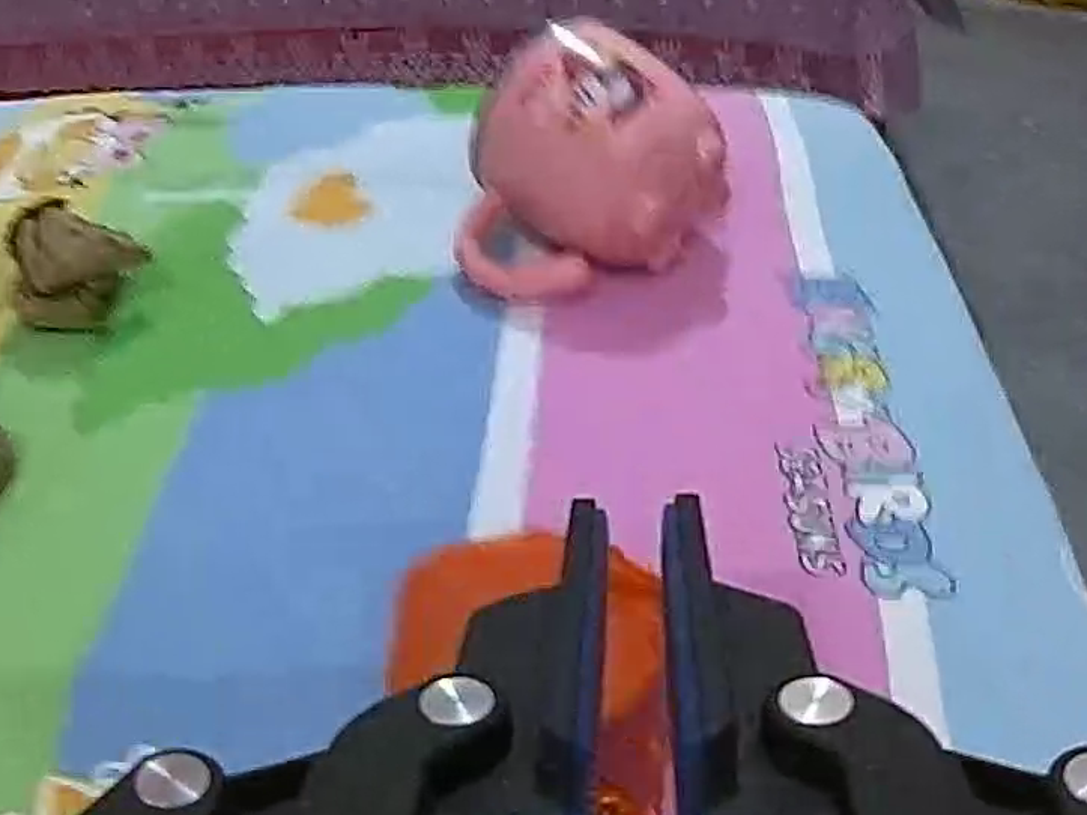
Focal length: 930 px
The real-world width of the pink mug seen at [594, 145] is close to 9.0 cm.
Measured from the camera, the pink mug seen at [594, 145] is 30.3 cm away.
